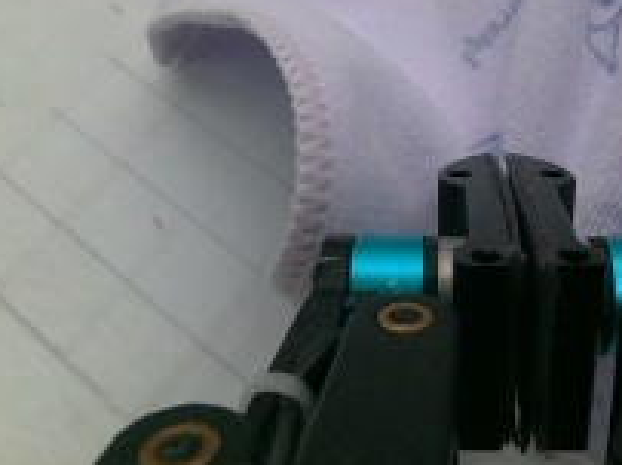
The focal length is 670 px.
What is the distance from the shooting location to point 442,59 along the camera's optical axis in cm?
15.4

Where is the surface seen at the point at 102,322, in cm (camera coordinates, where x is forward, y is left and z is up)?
(15.9, 4.4, -1.9)

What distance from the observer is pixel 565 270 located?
0.075 metres

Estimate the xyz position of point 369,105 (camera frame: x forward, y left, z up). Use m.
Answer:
(0.122, -0.011, 0.024)

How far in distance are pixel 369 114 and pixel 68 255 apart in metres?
0.084

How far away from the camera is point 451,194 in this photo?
10.0 centimetres

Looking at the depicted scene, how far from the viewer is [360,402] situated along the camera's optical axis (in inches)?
2.43

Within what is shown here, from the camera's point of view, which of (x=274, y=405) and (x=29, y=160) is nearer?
(x=274, y=405)

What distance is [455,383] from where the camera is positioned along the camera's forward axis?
0.208 feet

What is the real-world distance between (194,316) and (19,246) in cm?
4.7

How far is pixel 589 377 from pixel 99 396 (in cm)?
10.9

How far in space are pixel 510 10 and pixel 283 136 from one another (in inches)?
2.48

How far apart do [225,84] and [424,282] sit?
10.8cm

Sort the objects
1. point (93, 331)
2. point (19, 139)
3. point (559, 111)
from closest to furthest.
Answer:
point (559, 111)
point (93, 331)
point (19, 139)

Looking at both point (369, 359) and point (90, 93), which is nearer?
point (369, 359)

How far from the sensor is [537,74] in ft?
0.440

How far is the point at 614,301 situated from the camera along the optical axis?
0.077m

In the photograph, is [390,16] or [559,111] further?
[390,16]

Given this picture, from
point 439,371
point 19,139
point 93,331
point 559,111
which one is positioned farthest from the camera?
point 19,139

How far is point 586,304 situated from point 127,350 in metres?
0.108

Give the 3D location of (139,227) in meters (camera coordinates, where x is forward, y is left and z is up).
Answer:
(0.166, 0.039, 0.001)

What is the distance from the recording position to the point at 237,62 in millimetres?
177

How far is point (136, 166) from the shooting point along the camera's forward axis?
172 mm
